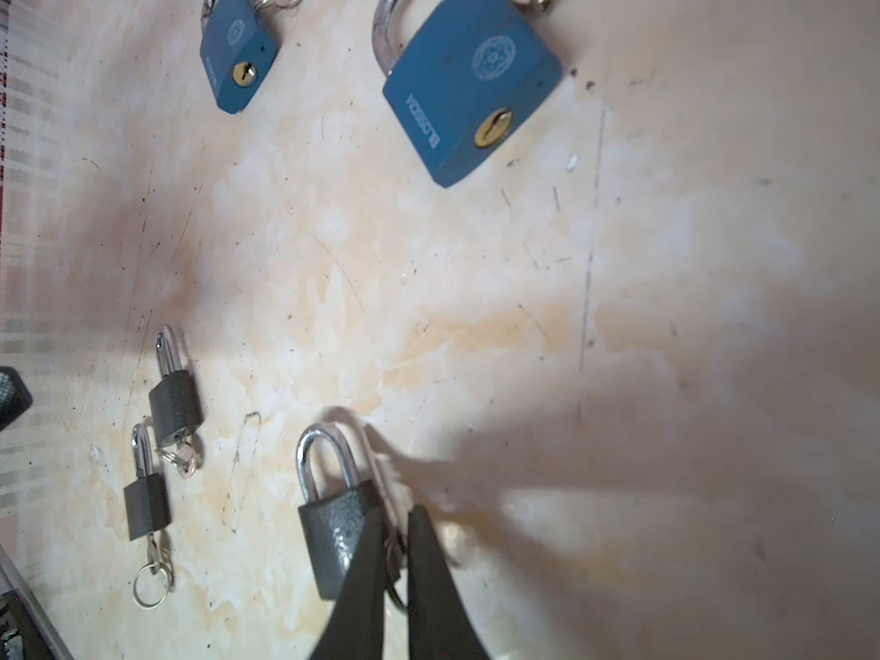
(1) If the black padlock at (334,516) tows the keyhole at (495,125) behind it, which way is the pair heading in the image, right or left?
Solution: Left
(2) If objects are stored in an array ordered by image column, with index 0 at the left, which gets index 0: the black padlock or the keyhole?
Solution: The black padlock
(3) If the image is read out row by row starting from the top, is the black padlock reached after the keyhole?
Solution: Yes
